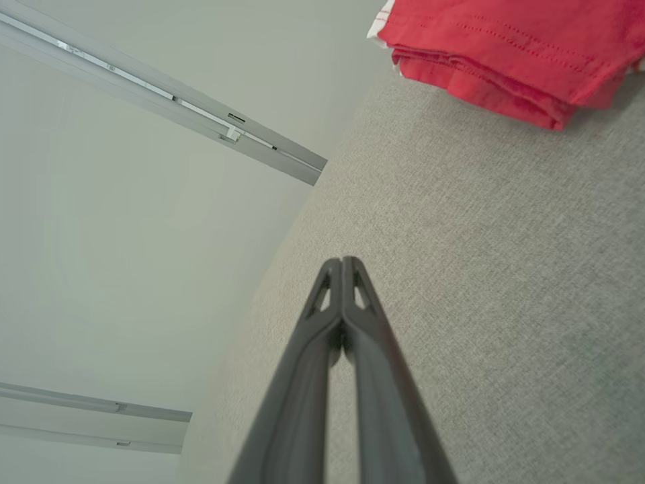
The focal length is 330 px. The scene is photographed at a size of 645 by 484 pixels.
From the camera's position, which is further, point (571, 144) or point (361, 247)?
point (361, 247)

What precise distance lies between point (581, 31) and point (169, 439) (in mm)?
1200

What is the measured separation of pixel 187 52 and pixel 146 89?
0.10m

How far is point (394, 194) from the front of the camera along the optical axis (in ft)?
0.91

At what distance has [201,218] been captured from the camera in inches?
29.05

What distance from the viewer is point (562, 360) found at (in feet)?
0.45

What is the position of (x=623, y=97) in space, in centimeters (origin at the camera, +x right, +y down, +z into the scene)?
(14.3, -6.9, 14.7)

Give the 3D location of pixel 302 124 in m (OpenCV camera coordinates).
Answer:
(-0.042, -0.247, 0.688)

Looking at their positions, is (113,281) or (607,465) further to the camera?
(113,281)

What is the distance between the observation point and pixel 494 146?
0.20 metres

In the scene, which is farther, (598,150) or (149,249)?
(149,249)

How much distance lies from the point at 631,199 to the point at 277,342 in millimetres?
318

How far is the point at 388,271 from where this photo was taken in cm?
24.7

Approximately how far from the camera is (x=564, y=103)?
0.14 meters

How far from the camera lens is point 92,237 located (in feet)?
2.33

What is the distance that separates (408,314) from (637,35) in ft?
0.58

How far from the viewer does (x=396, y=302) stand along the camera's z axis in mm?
228

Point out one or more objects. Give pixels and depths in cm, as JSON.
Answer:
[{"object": "garment", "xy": [545, 47], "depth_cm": 14.0}]
